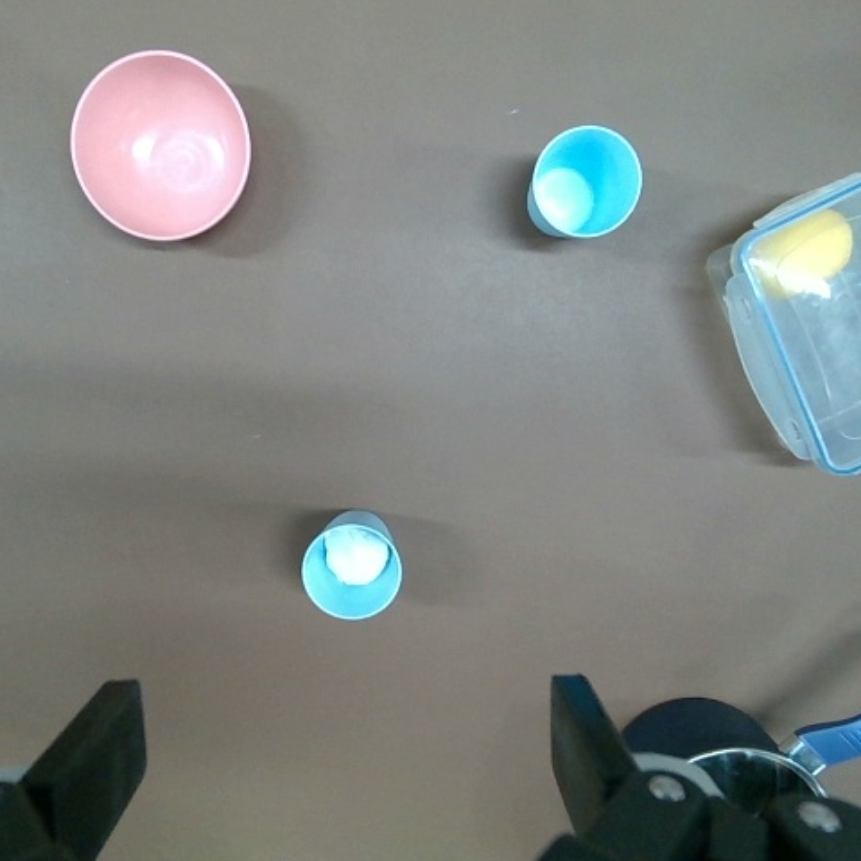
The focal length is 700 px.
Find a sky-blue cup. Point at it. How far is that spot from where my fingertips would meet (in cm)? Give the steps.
Where the fingertips would meet: at (349, 686), depth: about 16.4 cm
Sky-blue cup: at (583, 192), depth: about 55.3 cm
Ahead = object depth - fingertip depth = 55.3 - 16.4 = 38.9 cm
Right of the fingertips: about 16.1 cm
Down from the fingertips: about -25.2 cm
Distance = sqrt(ahead^2 + right^2 + down^2) = sqrt(38.9^2 + 16.1^2 + (-25.2)^2) = 49.1 cm
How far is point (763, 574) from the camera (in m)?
0.608
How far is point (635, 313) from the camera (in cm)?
57.2
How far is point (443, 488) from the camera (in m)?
0.600
